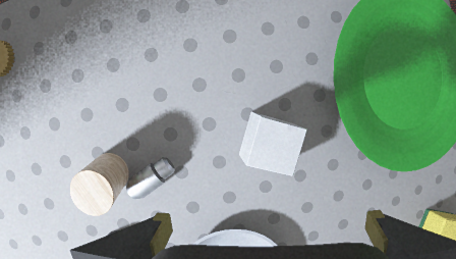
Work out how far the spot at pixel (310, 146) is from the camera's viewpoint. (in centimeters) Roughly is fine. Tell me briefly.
The depth of the spot at pixel (310, 146) is 27 centimeters.
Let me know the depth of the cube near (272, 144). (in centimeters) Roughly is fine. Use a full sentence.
The cube near (272, 144) lies at roughly 23 centimeters from the camera.
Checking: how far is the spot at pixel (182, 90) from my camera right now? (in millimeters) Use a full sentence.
From the viewpoint of this photo, the spot at pixel (182, 90) is 251 millimeters away.
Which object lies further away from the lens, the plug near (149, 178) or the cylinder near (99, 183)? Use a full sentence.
Between the plug near (149, 178) and the cylinder near (99, 183), the one lying at greater depth is the plug.
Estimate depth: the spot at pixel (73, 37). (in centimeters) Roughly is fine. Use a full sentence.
The camera is separated from the spot at pixel (73, 37) by 23 centimeters.
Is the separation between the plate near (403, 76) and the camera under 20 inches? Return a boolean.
True
